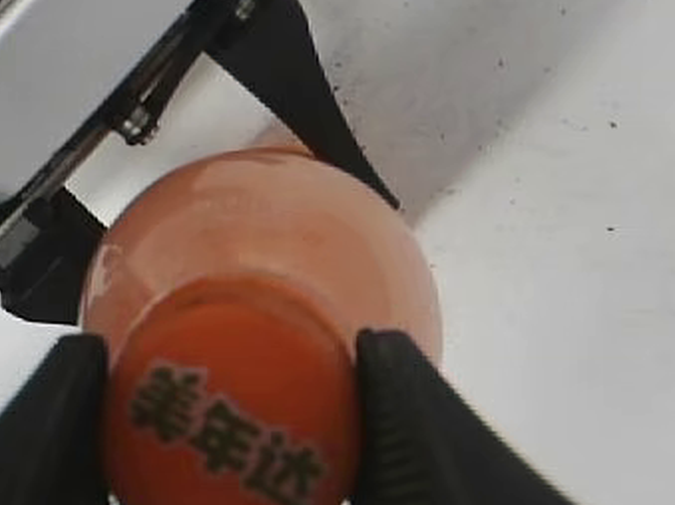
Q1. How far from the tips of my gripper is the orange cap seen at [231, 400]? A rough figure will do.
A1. 2 cm

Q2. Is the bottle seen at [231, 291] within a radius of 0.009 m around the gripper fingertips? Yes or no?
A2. no

